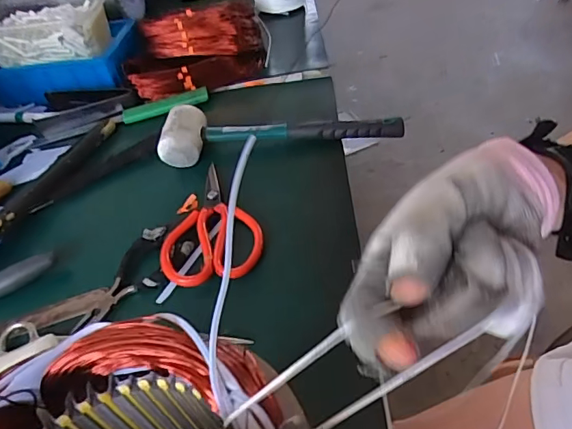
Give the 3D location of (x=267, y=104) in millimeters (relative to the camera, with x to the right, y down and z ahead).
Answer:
(-24, -156, 673)

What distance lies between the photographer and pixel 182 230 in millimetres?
482

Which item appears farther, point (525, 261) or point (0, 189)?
point (0, 189)

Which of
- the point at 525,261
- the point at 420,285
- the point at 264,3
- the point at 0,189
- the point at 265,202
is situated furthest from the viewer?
the point at 264,3

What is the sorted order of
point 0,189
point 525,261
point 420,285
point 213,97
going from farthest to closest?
point 213,97 > point 0,189 > point 525,261 > point 420,285

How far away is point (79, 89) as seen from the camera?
0.71 meters

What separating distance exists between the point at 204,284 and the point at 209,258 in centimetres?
2.6

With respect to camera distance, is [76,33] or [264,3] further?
[264,3]

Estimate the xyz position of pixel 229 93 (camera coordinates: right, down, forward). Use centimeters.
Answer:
(-7.5, -16.8, 66.4)

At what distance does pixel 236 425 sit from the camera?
0.599 ft

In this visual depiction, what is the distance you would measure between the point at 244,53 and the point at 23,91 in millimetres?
314

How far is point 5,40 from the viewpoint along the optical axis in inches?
26.40

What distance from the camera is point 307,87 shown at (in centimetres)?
66.4

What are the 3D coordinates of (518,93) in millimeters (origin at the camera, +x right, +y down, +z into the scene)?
(909, -474, 1727)

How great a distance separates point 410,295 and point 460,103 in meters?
1.75

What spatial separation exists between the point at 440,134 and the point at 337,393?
4.532ft

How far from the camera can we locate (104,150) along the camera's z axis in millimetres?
625

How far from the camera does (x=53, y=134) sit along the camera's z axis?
0.67 meters

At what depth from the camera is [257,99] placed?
0.67 m

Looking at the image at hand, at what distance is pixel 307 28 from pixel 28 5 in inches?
16.37

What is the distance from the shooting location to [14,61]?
0.69 metres

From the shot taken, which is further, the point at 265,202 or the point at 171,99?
the point at 171,99

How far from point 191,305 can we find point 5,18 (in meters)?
0.53
